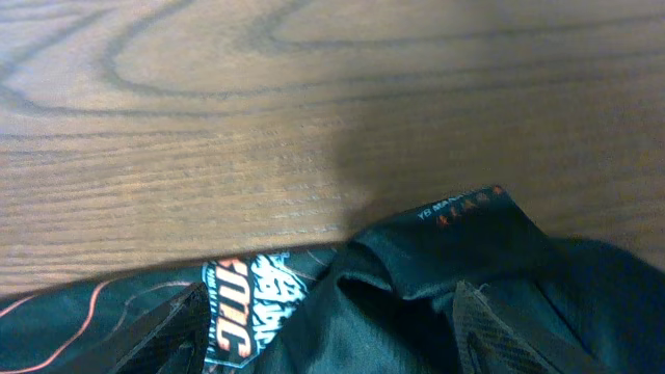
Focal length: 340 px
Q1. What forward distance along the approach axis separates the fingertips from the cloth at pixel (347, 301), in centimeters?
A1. About 3.1cm.

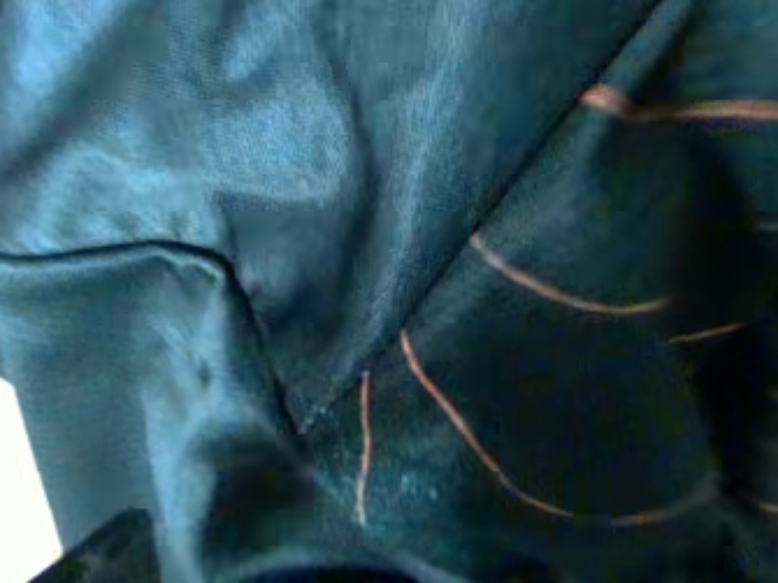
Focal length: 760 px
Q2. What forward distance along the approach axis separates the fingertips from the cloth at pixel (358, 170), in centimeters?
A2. About 1.5cm.

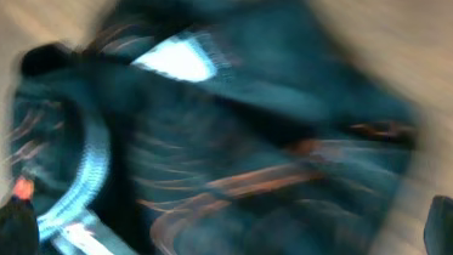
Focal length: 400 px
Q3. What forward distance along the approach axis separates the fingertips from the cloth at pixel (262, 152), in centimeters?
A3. About 11.5cm.

